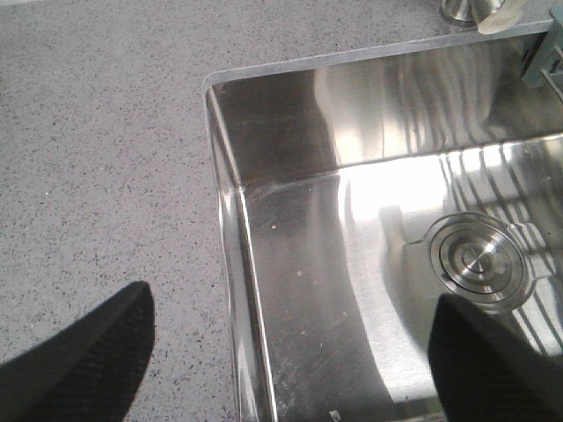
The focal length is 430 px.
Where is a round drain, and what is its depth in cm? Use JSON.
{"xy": [478, 261], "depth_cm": 52.4}
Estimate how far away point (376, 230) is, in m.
0.550
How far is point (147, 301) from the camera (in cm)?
10.6
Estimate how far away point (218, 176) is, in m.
0.375
